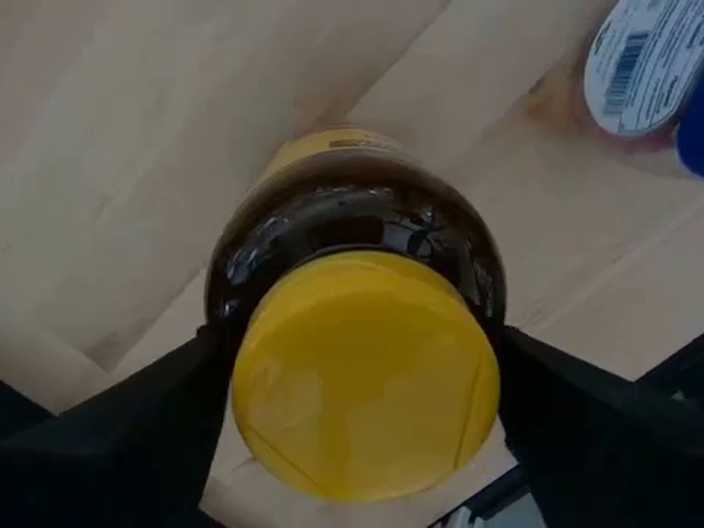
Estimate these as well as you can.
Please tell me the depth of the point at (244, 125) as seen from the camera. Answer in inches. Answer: About 7.6 inches from the camera.
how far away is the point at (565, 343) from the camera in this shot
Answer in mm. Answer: Somewhere near 241 millimetres.
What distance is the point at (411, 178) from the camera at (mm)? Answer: I'd estimate 100 millimetres.
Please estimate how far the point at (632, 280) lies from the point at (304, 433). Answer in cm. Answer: That's roughly 20.5 centimetres.
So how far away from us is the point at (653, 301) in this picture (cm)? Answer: The depth is 23.4 centimetres.
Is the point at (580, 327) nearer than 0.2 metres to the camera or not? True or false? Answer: false
